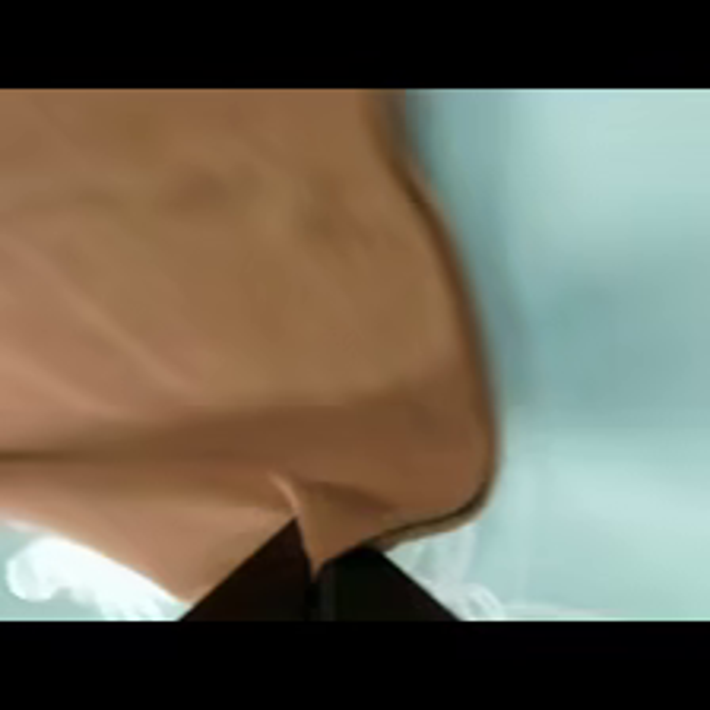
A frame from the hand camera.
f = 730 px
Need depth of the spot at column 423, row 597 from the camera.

~0.142 metres

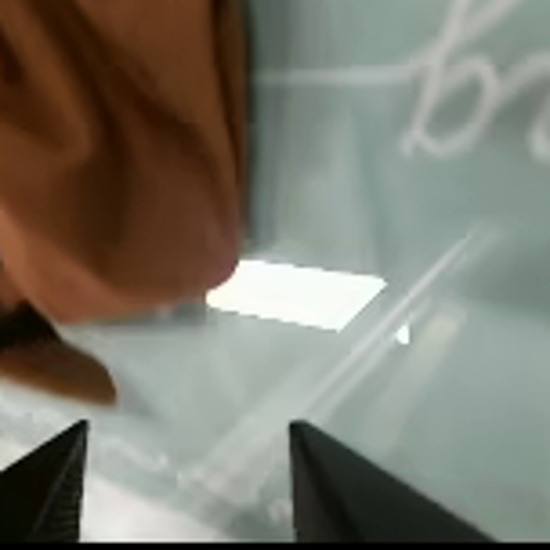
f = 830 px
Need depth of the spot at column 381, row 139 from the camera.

~0.174 metres

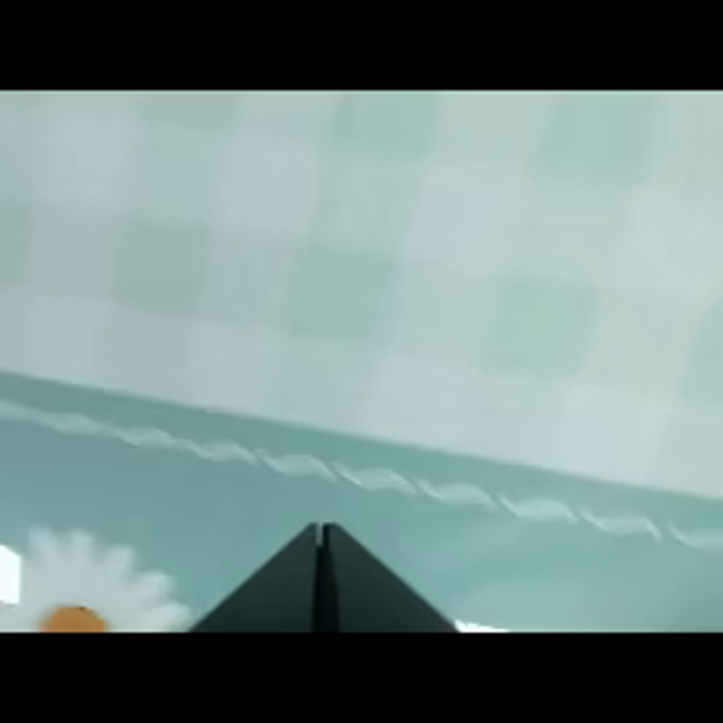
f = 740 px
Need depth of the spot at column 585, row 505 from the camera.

~0.326 metres

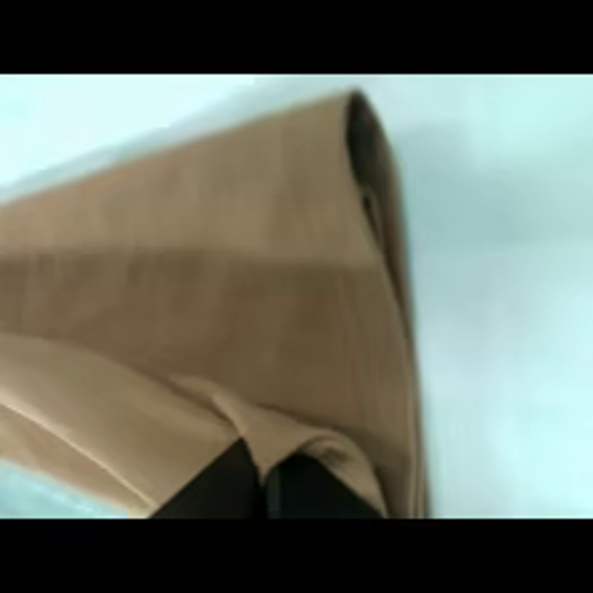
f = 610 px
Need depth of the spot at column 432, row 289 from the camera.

~0.181 metres

